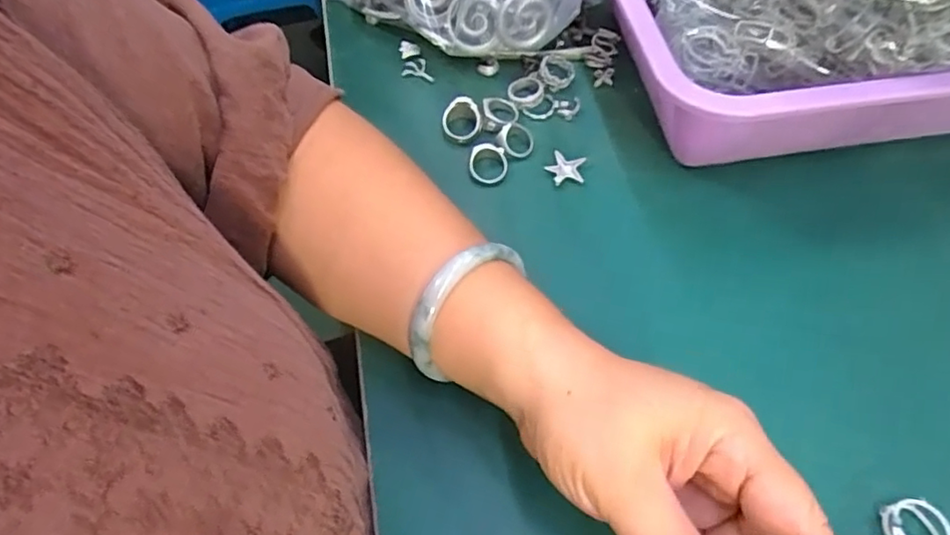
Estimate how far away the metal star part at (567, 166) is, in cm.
36.8
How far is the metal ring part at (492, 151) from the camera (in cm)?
36.8
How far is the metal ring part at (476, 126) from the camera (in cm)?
37.9
